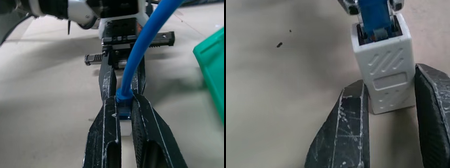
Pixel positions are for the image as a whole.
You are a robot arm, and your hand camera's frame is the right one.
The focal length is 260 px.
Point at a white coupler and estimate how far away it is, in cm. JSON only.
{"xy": [384, 69], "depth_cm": 9.0}
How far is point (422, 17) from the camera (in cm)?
12.9
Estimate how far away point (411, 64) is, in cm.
9.0
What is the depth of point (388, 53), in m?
0.086
